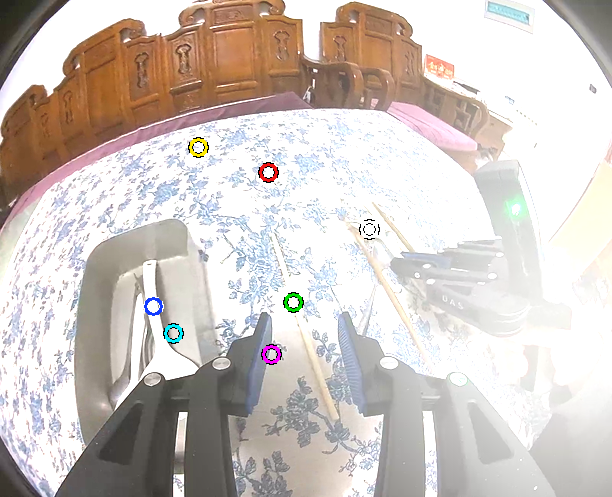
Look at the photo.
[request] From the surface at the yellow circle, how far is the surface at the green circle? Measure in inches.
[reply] 14.6 inches
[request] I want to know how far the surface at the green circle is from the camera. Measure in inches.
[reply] 8.2 inches
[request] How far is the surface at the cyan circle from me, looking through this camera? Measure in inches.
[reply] 7.2 inches
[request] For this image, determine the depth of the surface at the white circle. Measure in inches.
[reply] 9.7 inches
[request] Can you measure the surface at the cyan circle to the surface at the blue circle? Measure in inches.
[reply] 1.2 inches
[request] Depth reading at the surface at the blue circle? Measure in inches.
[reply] 6.7 inches
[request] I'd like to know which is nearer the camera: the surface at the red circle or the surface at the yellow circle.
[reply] the surface at the red circle
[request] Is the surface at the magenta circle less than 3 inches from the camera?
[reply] nope
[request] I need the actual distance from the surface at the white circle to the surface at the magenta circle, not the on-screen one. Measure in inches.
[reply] 6.3 inches
